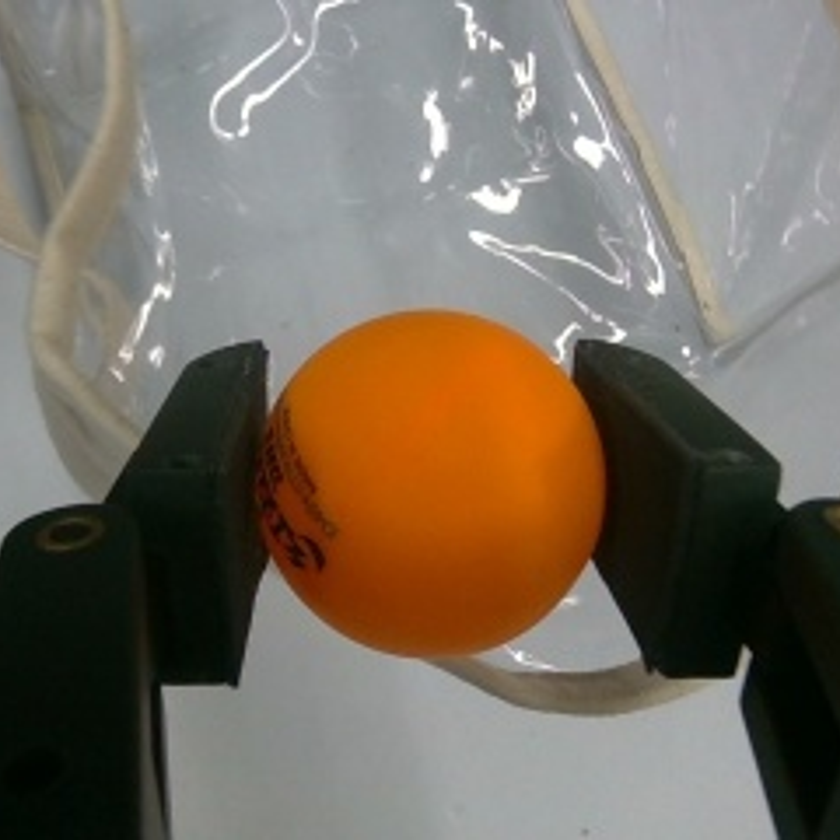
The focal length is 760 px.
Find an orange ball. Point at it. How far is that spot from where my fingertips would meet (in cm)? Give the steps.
Where the fingertips would meet: at (426, 464), depth ≈ 11.2 cm
Orange ball: at (432, 463), depth ≈ 8.4 cm
Ahead = object depth − fingertip depth = 8.4 − 11.2 = -2.8 cm
Right of the fingertips ≈ -0.2 cm
Down from the fingertips ≈ -0.2 cm
Straight-line distance = √(ahead² + right² + down²) = √((-2.8)² + (-0.2)² + (-0.2)²) = 2.8 cm
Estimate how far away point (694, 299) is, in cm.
31.2
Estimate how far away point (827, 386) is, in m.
0.307
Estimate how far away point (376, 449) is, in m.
0.085
